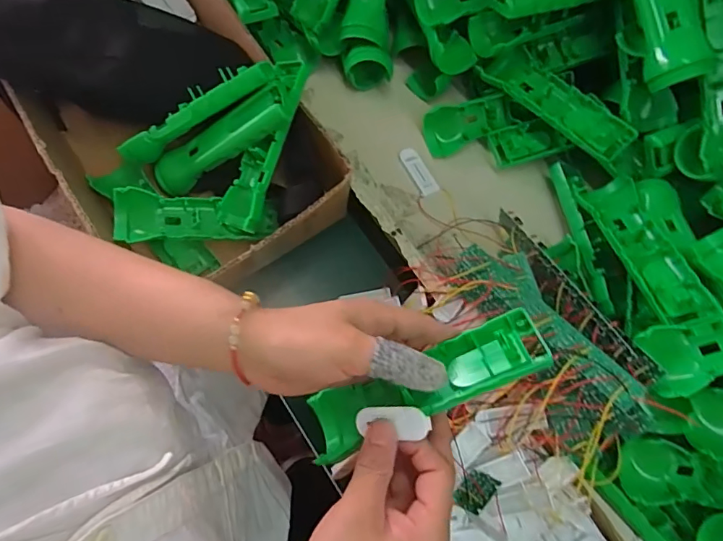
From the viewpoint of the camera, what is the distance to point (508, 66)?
50.1cm

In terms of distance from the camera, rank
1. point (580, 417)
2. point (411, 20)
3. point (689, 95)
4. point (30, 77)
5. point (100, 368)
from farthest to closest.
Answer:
point (411, 20) → point (689, 95) → point (30, 77) → point (580, 417) → point (100, 368)

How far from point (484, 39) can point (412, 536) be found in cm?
44.4

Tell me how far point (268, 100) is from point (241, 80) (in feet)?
0.092

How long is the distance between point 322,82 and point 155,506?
1.438 ft

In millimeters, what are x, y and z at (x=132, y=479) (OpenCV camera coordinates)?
(-114, 104, 235)

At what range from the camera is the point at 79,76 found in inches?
16.62

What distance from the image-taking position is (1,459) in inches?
7.32

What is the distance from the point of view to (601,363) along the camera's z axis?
373mm

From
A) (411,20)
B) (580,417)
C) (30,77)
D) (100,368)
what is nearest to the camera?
(100,368)

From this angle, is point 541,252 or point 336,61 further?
point 336,61

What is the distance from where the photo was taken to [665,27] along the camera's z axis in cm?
39.3

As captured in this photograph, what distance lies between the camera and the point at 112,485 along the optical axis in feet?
0.726

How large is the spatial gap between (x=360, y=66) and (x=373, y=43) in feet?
0.132

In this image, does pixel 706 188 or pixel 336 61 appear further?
pixel 336 61

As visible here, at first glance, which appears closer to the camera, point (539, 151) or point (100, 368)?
point (100, 368)

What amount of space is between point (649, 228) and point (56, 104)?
573 mm

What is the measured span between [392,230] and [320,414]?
0.194 metres

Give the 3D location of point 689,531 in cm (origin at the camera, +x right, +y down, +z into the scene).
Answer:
(25.3, 20.2, 39.1)

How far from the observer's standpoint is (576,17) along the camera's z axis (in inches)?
18.72

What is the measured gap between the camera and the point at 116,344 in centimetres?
28.5

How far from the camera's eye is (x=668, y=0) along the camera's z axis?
0.389 meters

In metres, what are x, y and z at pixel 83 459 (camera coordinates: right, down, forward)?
(-0.129, 0.087, 0.218)
